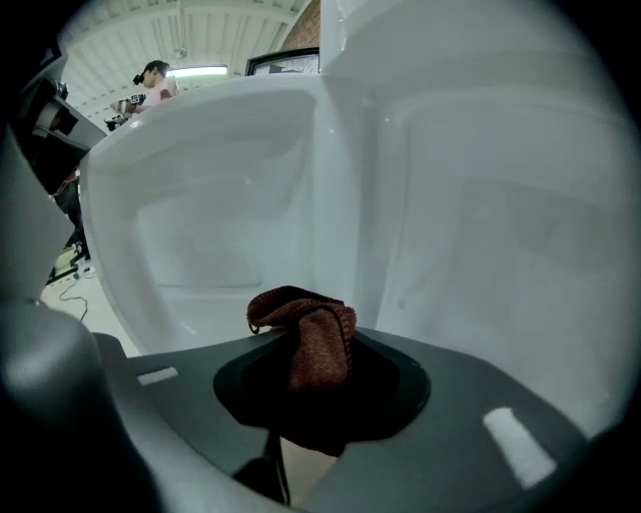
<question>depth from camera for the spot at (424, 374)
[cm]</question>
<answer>3.9 centimeters.</answer>
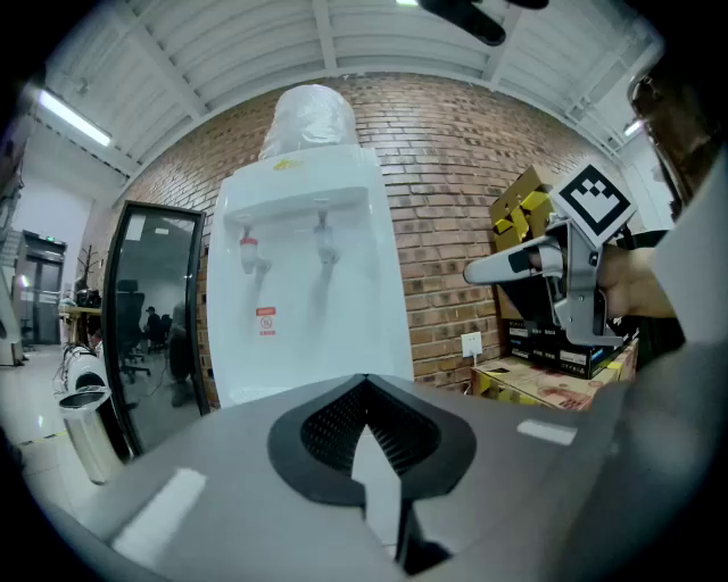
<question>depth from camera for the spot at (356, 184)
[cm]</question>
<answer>22.8 centimeters.</answer>
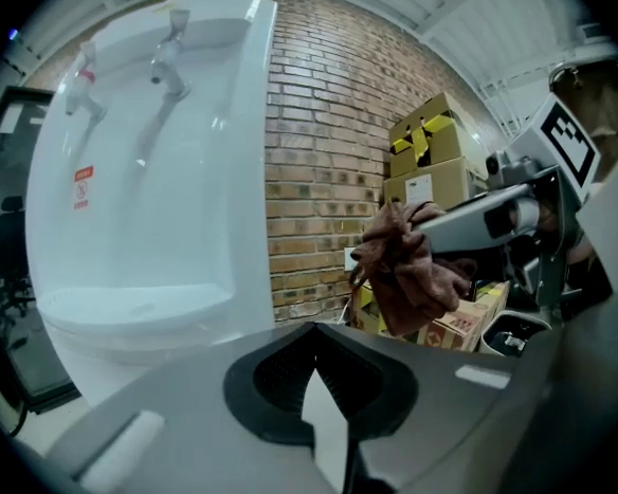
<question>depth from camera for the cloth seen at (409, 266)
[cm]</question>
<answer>9.9 centimeters.</answer>
